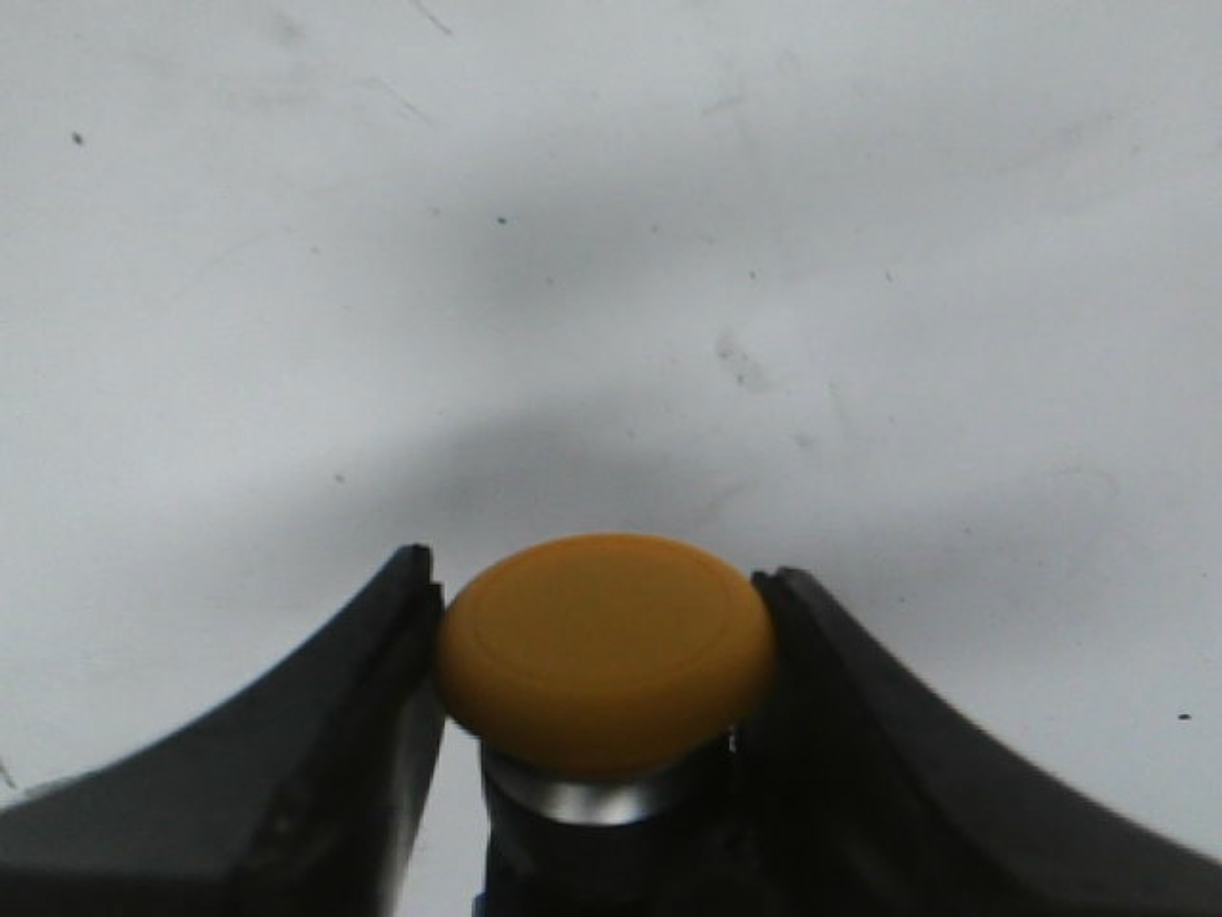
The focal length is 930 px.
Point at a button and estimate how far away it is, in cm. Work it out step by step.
Pixel: (600, 654)
Opposite edges: (436, 657), (774, 657)
Size in pixels = 774 - 436 = 338 px
Actual size ≈ 3.6 cm
Distance from the camera = focal length · actual size / size in pixels = 930 · 3.6 / 338 = 9.9 cm
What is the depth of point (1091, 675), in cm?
21.7
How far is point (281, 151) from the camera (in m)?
0.195
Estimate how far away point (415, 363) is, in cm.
20.1
